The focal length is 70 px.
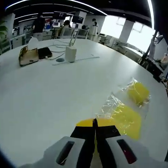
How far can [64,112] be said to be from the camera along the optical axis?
15.1cm

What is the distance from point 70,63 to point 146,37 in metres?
4.902

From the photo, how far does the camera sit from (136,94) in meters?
0.188

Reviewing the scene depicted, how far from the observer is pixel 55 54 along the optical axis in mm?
367

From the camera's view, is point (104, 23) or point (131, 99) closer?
point (131, 99)

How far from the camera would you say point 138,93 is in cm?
18.5

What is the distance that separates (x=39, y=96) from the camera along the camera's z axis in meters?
0.166

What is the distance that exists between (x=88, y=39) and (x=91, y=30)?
452mm

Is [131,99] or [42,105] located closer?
[42,105]

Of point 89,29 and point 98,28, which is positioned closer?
point 89,29

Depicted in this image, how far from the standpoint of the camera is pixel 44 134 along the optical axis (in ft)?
0.340

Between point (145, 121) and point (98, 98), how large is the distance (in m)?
0.171

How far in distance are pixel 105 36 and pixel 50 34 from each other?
3.318 m

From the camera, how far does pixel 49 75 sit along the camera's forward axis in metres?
0.232

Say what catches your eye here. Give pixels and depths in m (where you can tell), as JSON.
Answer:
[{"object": "square block", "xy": [126, 119]}, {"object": "round block", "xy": [138, 93], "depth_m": 0.184}, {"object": "dark phone", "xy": [45, 52], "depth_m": 0.344}, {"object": "gold box", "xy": [28, 57]}, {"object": "small white container", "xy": [70, 54], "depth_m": 0.297}]

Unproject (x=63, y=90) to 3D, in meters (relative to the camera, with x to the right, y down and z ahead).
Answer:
(-0.057, 0.017, 0.198)

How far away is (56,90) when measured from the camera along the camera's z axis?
19.3 cm

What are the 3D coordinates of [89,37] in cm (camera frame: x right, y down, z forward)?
(16.9, -218.5, 303.4)
